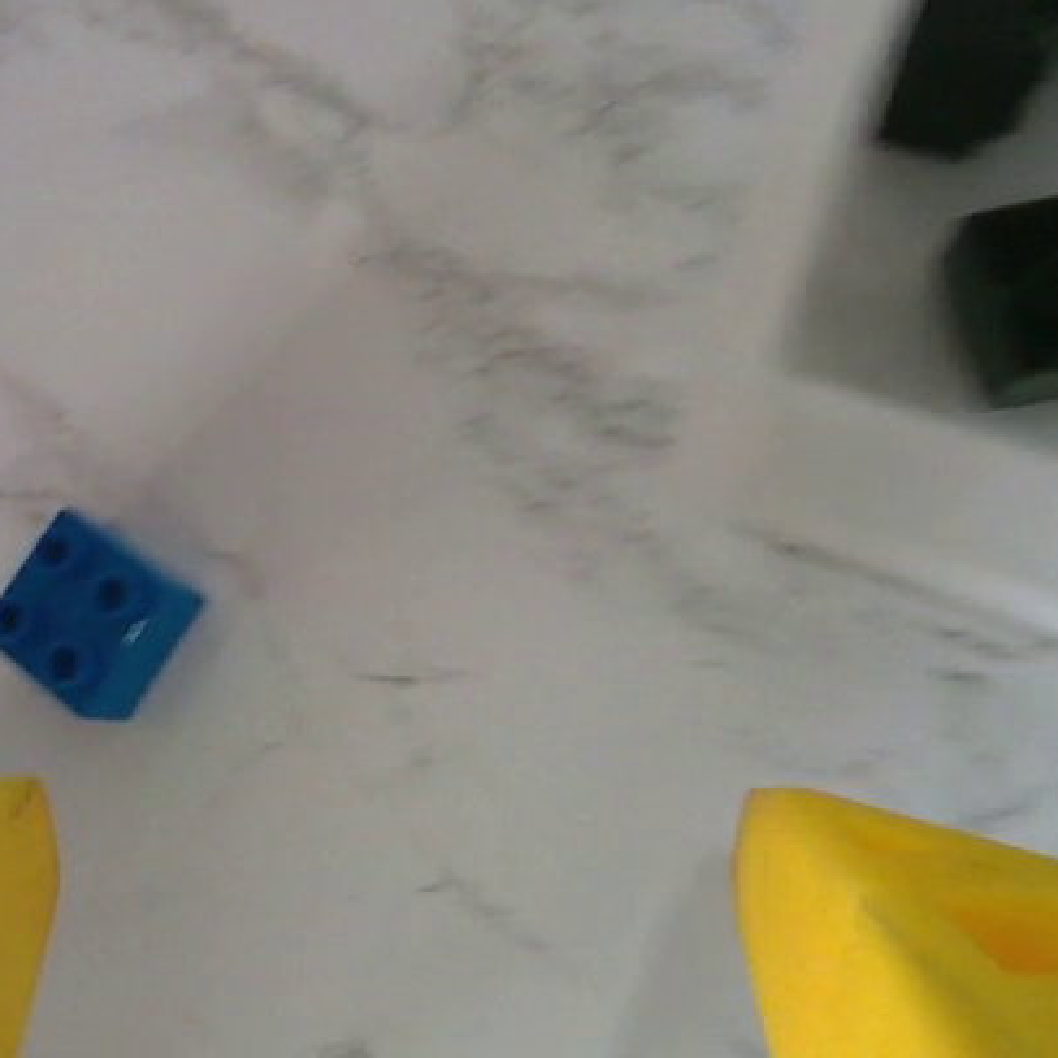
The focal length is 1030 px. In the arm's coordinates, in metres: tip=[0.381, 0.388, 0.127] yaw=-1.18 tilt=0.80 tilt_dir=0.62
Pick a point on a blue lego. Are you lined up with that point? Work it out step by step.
Blue lego: pixel (92, 617)
Where the gripper would land if lowered vertically: (528, 822)
Offset right in the image ≈ -0.081 m
Offset up in the image ≈ 0.037 m
Image right, in the arm's axes = (cos(yaw), sin(yaw)) = (cos(-1.18), sin(-1.18)) = (0.381, -0.925)
Image up, in the arm's axes = (-sin(yaw), cos(yaw)) = (0.925, 0.381)
Move = offset right × image right + offset up × image up = -0.081 × (0.381, -0.925) + 0.037 × (0.925, 0.381) = (0.003, 0.089) m
New position = tip + move = (0.381, 0.388) + (0.003, 0.089) = (0.384, 0.477) m
Distance to move = √(0.003² + 0.089²) = 0.089 m
Lined up (within 0.02 m)? 0.089 ≥ 0.02, so no
